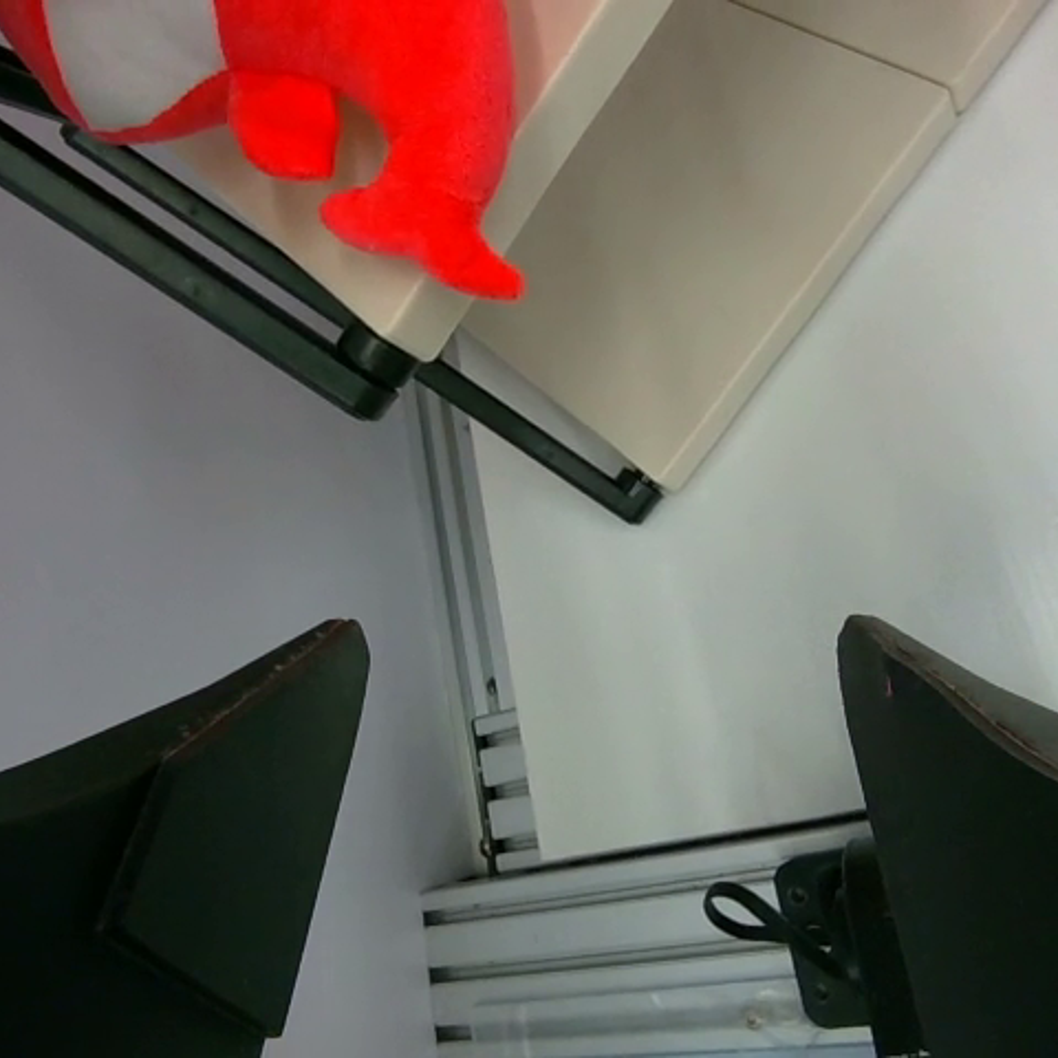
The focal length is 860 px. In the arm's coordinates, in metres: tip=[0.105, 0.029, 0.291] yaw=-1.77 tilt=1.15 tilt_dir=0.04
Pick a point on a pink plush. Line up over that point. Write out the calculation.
Pink plush: pixel (144, 71)
Spot straight below the gripper: (897, 693)
Gap right in the picture ≈ -0.142 m
Gap up in the picture ≈ 0.168 m
Picture right, in the arm's axes = (cos(yaw), sin(yaw)) = (cos(-1.77), sin(-1.77)) = (-0.198, -0.980)
Picture up, in the arm's axes = (-sin(yaw), cos(yaw)) = (0.980, -0.198)
Move = gap right · picture right + gap up · picture up = -0.142 · (-0.198, -0.980) + 0.168 · (0.980, -0.198) = (0.193, 0.106) m
Target = tip + move = (0.105, 0.029) + (0.193, 0.106) = (0.298, 0.135) m
Length of the move = √(0.193² + 0.106²) = 0.220 m
Lined up already (within 0.02 m)? 0.220 ≥ 0.02, so no
